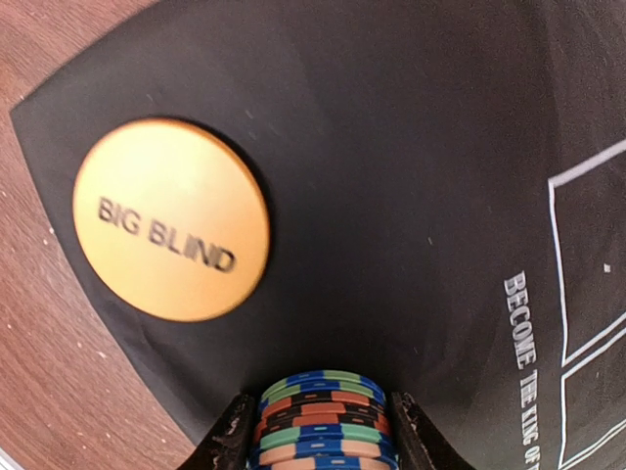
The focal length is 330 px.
- Is the surface at (132, 223) less than 100 millimeters away from where the picture was taken?
- yes
- Please tell me the depth of the surface at (539, 305) as seen from the camera.
- The camera is separated from the surface at (539, 305) by 81 millimeters.
- At what distance from the camera does the surface at (201, 96) appear?
- The estimated depth of the surface at (201, 96) from the camera is 66 millimeters.
- Along the viewing direction, how far away is the surface at (282, 51)?
- Seen from the camera, the surface at (282, 51) lies at a depth of 62 millimeters.
- what is distance of the surface at (175, 379) to the camera
- The range from the camera to the surface at (175, 379) is 84 millimeters.
- I want to know how far the surface at (175, 379) is from the surface at (535, 85).
- The vector from the surface at (175, 379) to the surface at (535, 85) has a length of 124 millimeters.
- Report the depth value at the surface at (202, 211).
- The camera sees the surface at (202, 211) at a depth of 67 millimeters.
